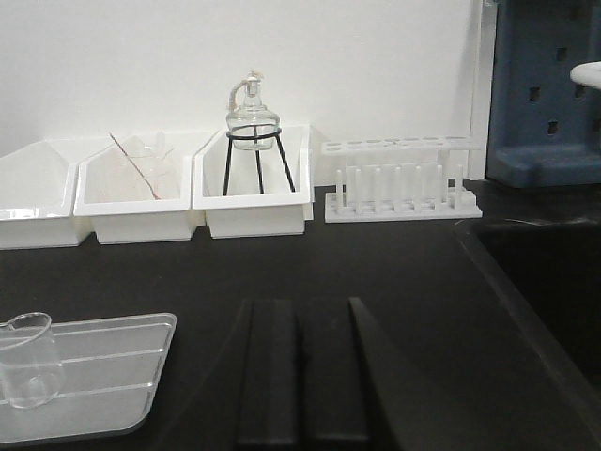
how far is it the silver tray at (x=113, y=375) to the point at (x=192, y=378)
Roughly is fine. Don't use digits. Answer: sixty-seven millimetres
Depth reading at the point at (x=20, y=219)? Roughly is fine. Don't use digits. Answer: six hundred twenty-eight millimetres
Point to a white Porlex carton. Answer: no white Porlex carton in this image
